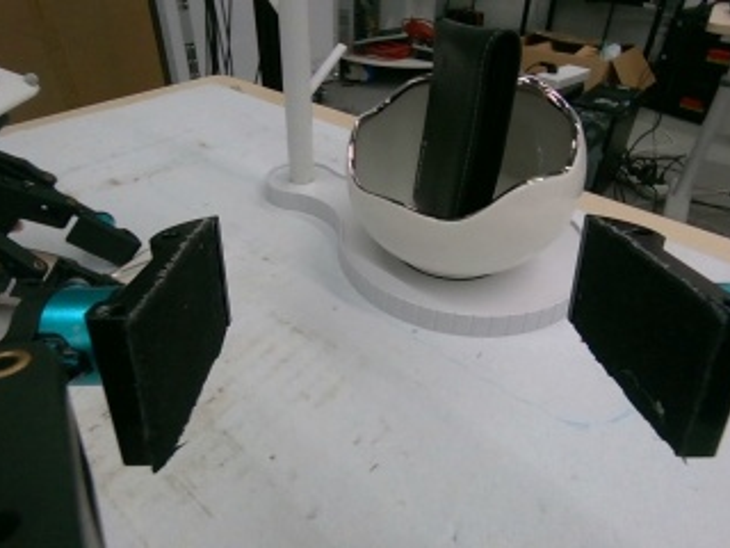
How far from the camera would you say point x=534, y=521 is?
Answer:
19.5cm
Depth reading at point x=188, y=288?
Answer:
8.9cm
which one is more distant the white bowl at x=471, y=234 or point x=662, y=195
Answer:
point x=662, y=195
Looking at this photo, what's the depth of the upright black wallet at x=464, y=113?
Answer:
23.9cm
